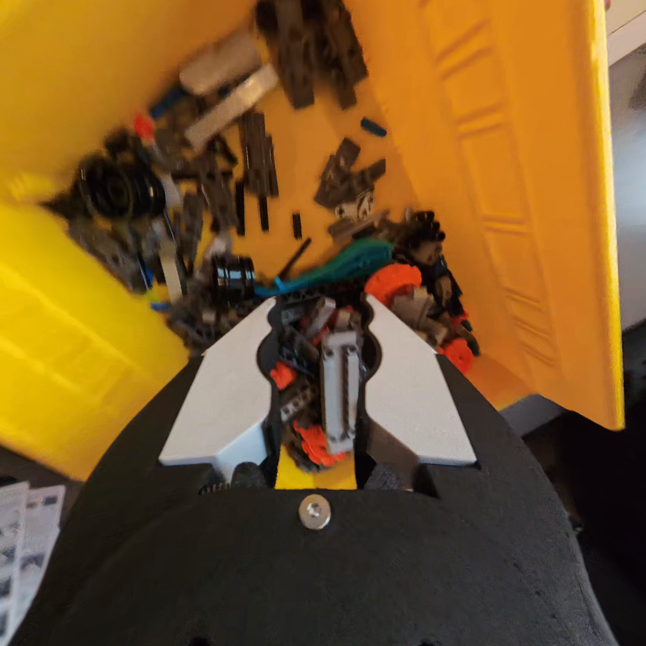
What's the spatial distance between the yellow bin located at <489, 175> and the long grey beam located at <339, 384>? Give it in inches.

5.3 in.

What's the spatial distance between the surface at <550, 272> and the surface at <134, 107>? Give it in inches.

8.1 in.

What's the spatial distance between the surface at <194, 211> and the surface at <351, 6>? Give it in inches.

4.7 in.

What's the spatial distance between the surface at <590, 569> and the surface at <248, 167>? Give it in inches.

17.2 in.

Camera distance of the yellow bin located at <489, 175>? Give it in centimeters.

11.6 cm.

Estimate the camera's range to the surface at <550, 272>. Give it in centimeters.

12.3 cm.

